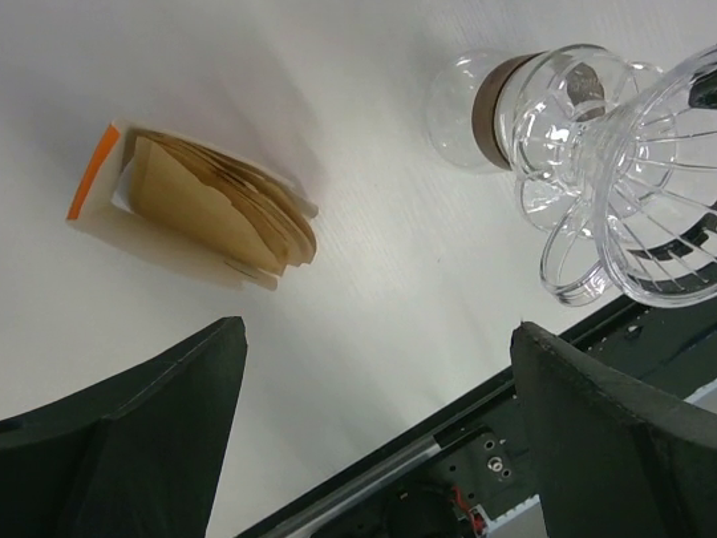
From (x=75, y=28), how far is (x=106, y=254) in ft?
0.481

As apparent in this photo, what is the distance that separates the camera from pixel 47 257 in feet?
1.190

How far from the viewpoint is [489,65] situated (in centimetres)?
37.6

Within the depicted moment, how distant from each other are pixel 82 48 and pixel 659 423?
372 mm

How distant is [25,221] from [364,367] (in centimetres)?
27.0

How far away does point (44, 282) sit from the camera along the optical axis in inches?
14.46

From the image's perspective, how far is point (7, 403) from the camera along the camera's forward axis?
0.388m

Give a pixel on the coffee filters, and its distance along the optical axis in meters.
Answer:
(219, 209), 0.297 meters

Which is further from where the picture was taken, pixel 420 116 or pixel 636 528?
pixel 420 116

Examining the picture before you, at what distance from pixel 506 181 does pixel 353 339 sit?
0.581 ft

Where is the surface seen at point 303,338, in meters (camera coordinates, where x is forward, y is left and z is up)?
(0.418, 0.044, -0.055)

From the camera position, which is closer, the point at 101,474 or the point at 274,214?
the point at 101,474

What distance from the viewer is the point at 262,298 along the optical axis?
1.315 ft

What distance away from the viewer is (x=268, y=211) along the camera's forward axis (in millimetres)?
310

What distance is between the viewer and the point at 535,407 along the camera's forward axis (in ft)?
0.408

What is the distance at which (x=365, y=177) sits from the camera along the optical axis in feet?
1.274

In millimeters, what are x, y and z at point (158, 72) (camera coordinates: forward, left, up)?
(341, 131, 129)

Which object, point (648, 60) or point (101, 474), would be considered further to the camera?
point (648, 60)
